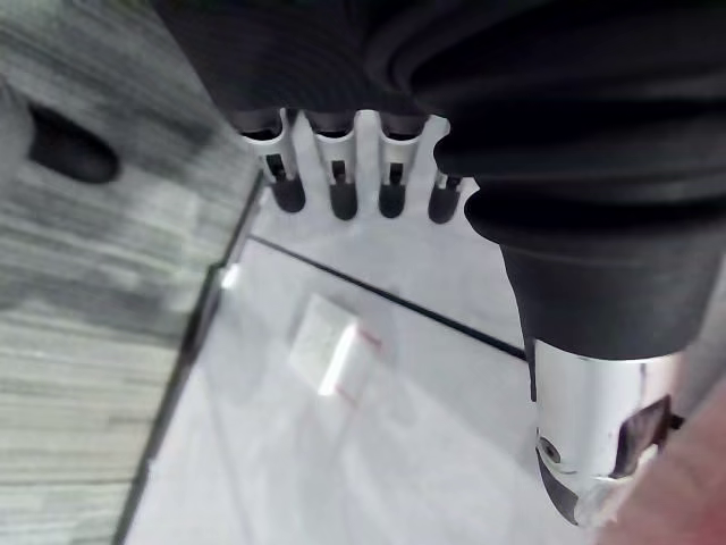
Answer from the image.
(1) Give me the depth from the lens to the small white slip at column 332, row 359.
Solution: Roughly 32.4 cm.
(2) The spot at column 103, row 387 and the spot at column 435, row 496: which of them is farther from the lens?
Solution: Looks like the spot at column 103, row 387.
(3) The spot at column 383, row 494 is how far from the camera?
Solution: 24.1 cm or so.
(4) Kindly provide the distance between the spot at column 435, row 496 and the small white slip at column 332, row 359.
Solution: Roughly 14.8 cm in a straight line.
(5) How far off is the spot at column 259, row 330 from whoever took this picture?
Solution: Approximately 44.5 cm.
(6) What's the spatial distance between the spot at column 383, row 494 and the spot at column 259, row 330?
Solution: About 27.0 cm.
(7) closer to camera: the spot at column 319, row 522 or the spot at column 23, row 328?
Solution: The spot at column 319, row 522 is closer.
